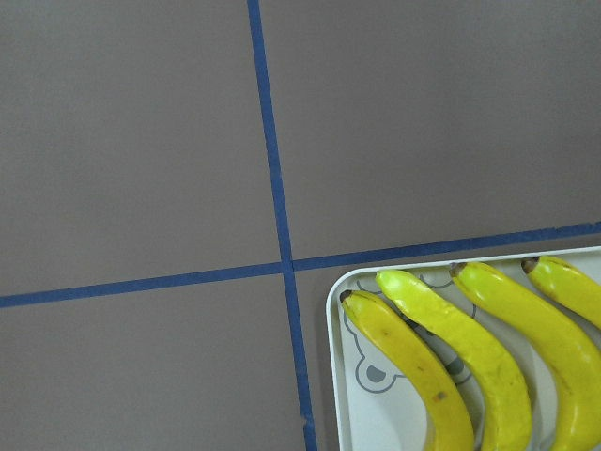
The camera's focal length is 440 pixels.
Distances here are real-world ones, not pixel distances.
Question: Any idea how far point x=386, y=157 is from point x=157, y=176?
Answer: Between point x=386, y=157 and point x=157, y=176, the distance is 20.0cm.

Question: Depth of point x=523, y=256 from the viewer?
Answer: The distance between the lens and point x=523, y=256 is 36.6cm.

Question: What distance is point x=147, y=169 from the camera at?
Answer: From the viewpoint of this photo, point x=147, y=169 is 38.1cm away.

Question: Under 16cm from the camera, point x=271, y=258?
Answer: No.

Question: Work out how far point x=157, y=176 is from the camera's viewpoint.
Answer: The camera sees point x=157, y=176 at a depth of 38.1cm.

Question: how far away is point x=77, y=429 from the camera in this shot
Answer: In camera coordinates, point x=77, y=429 has a depth of 38.3cm.

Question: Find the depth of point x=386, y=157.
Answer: In camera coordinates, point x=386, y=157 has a depth of 37.9cm.

